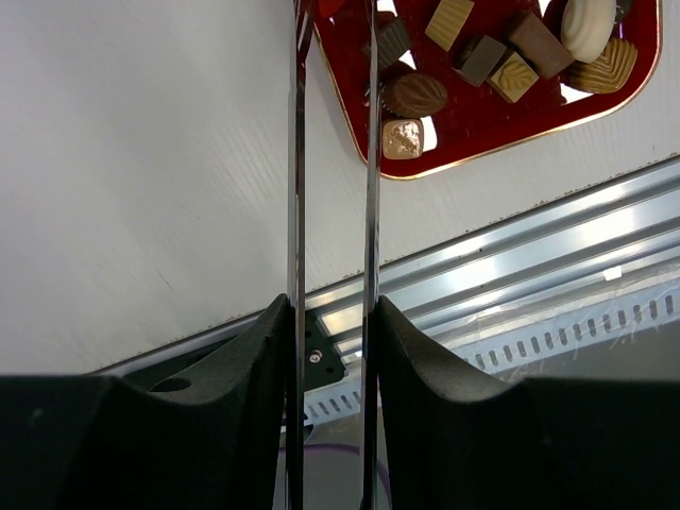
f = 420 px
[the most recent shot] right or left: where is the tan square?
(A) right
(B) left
A
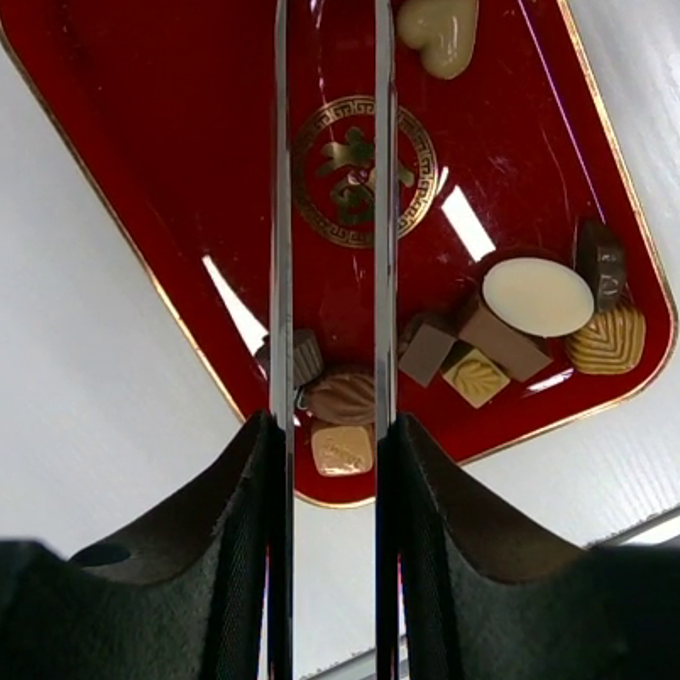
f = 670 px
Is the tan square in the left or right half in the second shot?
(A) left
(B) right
B
